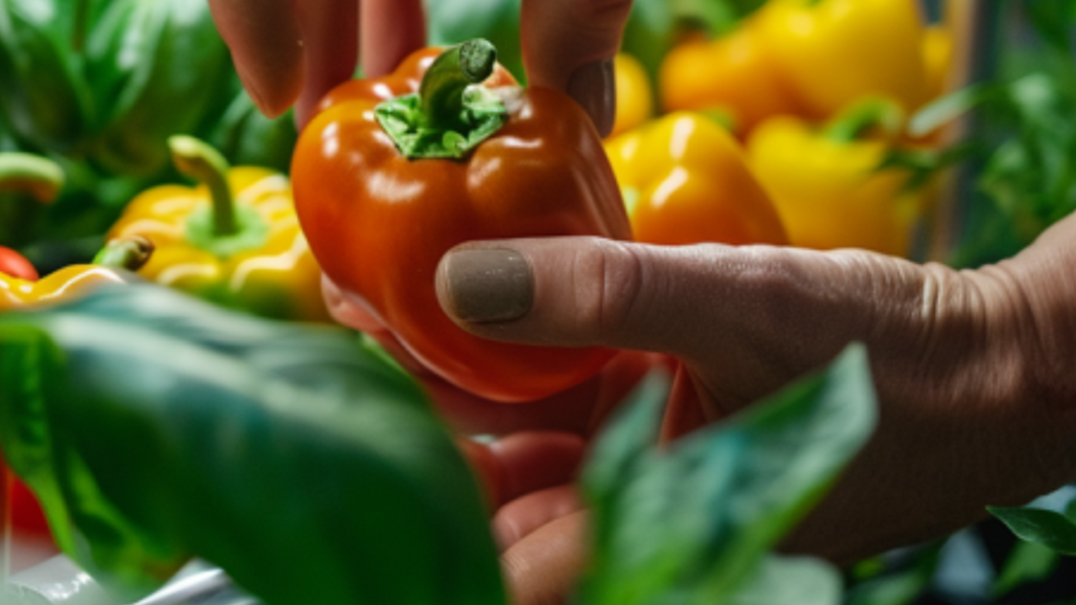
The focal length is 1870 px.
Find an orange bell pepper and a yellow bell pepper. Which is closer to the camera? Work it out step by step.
Orange bell pepper: pixel (448, 196), depth ≈ 40.4 cm
Yellow bell pepper: pixel (227, 236), depth ≈ 50.0 cm
Comparison: 40.4 < 50.0
Closer: orange bell pepper
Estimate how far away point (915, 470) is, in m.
0.377
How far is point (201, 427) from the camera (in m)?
0.213
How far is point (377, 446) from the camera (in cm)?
20.9
